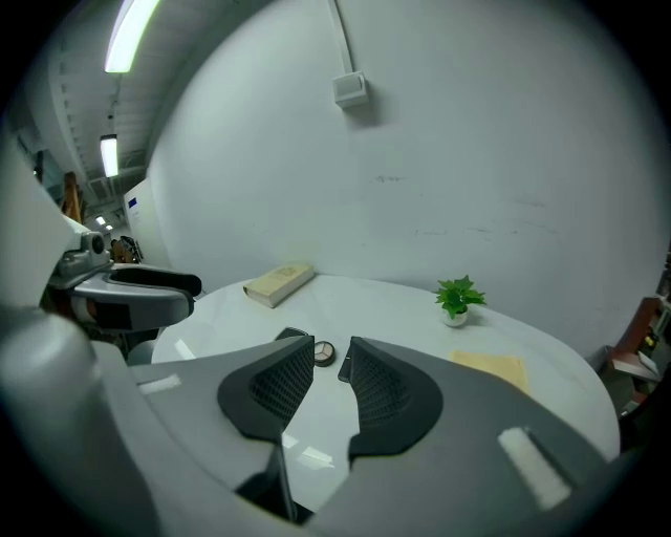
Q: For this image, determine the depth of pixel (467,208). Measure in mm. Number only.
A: 335
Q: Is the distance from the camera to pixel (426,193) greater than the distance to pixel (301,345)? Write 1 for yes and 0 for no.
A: 1
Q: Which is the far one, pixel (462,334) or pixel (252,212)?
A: pixel (252,212)
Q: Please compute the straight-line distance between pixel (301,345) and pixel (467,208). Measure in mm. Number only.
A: 485
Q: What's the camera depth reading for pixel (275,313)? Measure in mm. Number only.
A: 429
